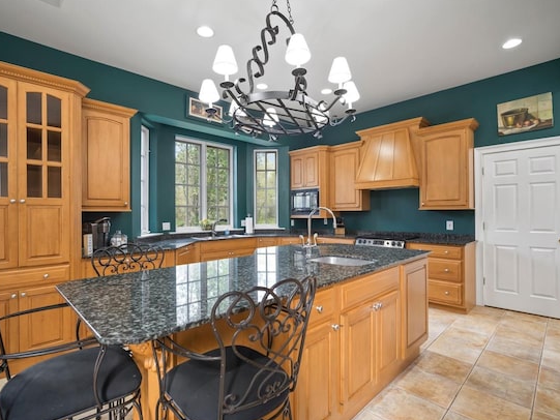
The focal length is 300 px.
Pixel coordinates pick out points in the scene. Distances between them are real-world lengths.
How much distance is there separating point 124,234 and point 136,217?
243 mm

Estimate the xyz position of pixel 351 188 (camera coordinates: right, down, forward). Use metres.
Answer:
(1.21, -0.36, 5.09)

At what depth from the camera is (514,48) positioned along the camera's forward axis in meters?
3.24

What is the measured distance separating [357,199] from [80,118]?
395 centimetres

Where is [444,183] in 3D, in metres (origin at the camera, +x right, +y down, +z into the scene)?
(2.24, -0.36, 4.10)

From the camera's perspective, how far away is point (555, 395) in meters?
2.09

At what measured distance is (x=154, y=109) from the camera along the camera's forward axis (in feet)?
12.1

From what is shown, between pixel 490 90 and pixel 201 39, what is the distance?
12.1ft

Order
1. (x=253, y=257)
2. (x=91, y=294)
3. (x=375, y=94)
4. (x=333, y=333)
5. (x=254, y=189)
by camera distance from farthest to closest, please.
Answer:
1. (x=254, y=189)
2. (x=375, y=94)
3. (x=253, y=257)
4. (x=333, y=333)
5. (x=91, y=294)

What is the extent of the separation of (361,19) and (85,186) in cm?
300

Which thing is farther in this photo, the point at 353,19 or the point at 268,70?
the point at 268,70

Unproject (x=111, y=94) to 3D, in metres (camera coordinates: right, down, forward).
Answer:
(-1.93, -1.31, 3.35)

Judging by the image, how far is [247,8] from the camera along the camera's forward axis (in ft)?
8.03

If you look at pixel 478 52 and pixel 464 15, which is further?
pixel 478 52

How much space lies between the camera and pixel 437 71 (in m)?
3.73

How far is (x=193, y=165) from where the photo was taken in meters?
4.78

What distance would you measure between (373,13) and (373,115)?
271 centimetres

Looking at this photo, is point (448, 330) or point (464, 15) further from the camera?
point (448, 330)

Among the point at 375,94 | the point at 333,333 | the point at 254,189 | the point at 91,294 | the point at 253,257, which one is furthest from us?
the point at 254,189

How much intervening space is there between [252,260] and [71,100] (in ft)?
6.96

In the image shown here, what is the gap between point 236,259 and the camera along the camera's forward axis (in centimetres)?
231

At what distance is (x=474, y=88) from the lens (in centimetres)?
410

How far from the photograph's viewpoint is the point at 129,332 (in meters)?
0.92
